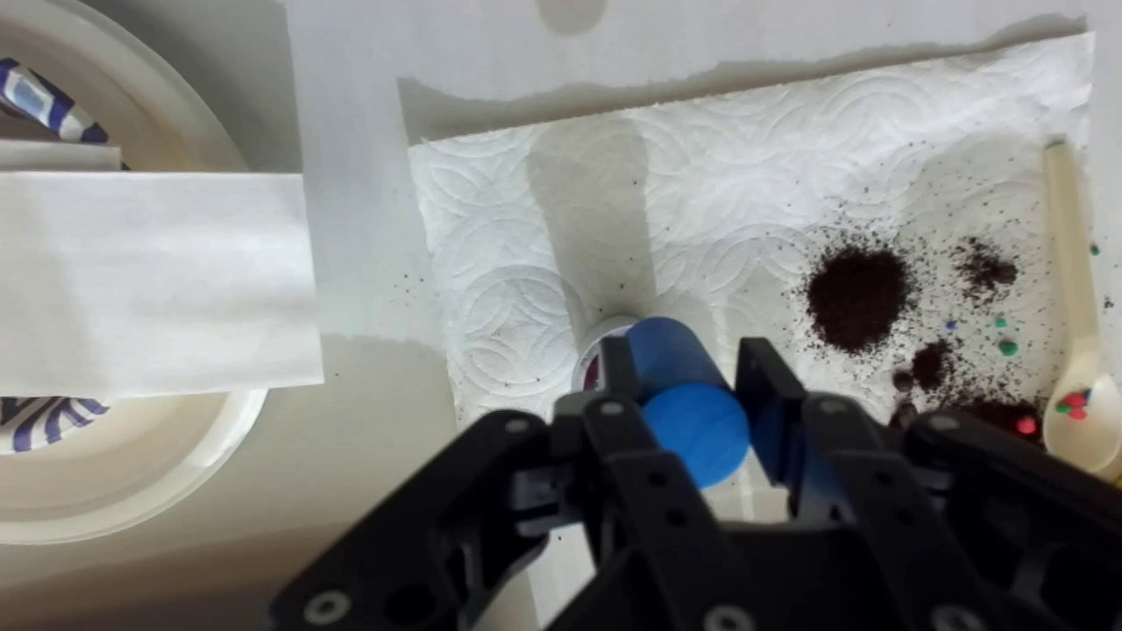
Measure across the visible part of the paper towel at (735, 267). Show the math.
Actual span ≈ 25.9 cm
Endpoints: (444, 316), (1043, 217)
Apparent span = √((1043 − 444)² + (316 − 217)²) = 607 px
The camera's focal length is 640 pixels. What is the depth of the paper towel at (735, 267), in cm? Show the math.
Distance from the camera = focal length × actual span / apparent span = 640 × 25.9 / 607 = 27.3 cm
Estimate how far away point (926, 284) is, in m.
0.279
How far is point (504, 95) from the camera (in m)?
0.256
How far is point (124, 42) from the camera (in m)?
0.230
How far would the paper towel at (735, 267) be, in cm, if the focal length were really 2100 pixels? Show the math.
Distance from the camera = focal length × actual span / apparent span = 2100 × 25.9 / 607 = 89.6 cm
